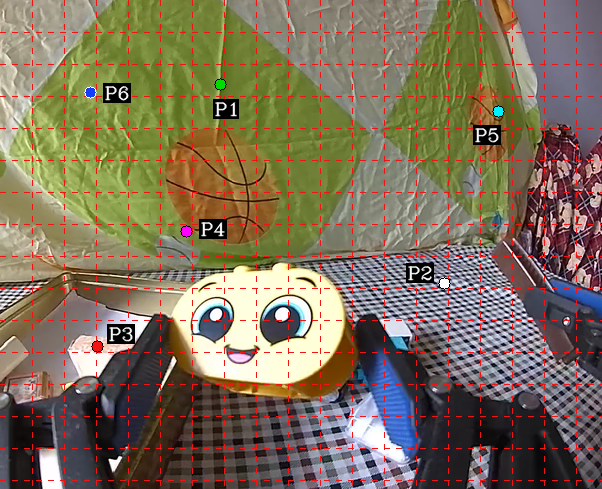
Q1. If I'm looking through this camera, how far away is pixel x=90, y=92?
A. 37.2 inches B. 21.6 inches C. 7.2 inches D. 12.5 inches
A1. D

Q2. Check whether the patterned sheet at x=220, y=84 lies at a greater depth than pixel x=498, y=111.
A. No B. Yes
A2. A

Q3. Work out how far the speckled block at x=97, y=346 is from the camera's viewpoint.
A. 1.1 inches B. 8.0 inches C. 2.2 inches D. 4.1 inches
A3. B

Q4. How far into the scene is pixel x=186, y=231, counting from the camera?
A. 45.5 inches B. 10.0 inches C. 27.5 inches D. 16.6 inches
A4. D

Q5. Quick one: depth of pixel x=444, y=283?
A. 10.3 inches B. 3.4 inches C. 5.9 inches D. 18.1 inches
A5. D

